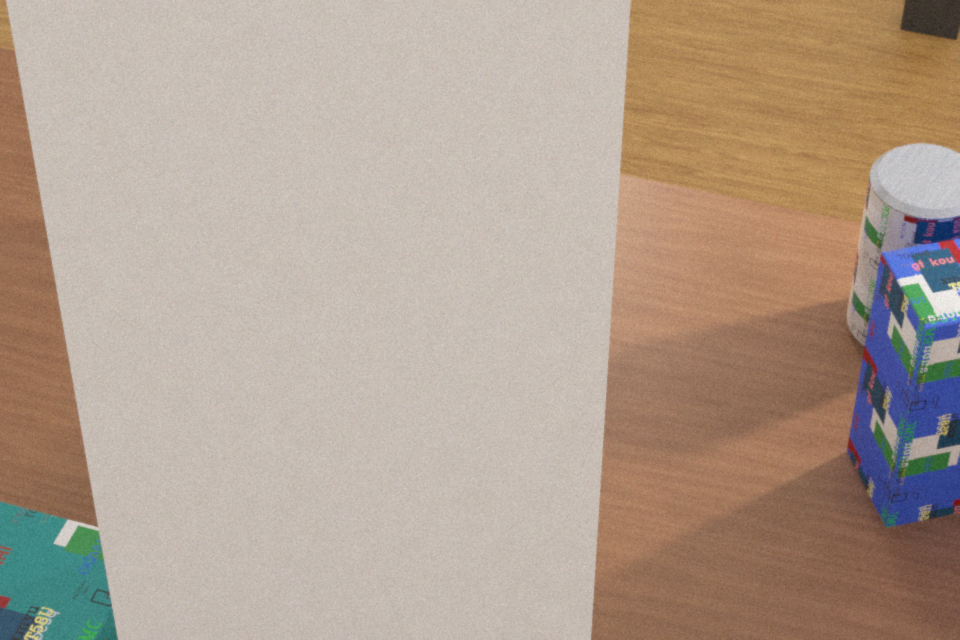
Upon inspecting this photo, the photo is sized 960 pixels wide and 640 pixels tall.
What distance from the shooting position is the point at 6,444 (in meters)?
1.31

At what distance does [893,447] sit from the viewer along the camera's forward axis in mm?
1231

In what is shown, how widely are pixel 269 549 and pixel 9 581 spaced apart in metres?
0.31

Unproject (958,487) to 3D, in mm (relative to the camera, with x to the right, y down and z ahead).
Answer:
(268, 94, 1256)

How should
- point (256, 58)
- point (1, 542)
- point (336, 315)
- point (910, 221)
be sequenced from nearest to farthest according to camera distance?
point (256, 58) → point (336, 315) → point (1, 542) → point (910, 221)

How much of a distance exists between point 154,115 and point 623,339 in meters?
0.67

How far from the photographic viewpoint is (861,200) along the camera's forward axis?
2.86 metres

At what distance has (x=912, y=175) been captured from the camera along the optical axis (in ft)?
4.26

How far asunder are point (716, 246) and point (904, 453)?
0.26 meters

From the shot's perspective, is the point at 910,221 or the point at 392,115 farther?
the point at 910,221

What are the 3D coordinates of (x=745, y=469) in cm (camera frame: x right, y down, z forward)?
(15.3, 8.6, 129.7)

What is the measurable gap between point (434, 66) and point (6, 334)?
0.71m

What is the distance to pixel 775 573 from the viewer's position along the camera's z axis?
1.24 meters

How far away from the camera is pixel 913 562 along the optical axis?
1.25 meters

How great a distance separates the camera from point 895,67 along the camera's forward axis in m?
3.06

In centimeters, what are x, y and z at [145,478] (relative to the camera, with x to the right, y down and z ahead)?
(-12.9, 6.1, 86.5)

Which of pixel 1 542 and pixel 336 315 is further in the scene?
pixel 1 542

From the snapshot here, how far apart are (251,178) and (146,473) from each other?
0.16 metres

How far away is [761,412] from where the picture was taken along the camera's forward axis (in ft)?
4.36

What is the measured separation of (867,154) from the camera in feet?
9.61

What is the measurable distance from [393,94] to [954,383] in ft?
1.80

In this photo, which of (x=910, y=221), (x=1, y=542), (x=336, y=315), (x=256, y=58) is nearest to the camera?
(x=256, y=58)

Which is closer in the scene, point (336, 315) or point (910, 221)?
point (336, 315)
